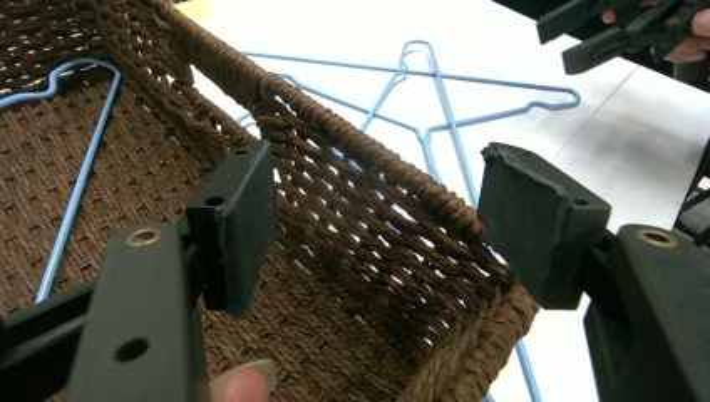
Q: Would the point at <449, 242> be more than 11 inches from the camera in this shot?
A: no
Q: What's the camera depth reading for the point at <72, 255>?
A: 9 inches
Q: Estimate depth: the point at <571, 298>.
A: 3 inches
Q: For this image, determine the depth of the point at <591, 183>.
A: 13 inches
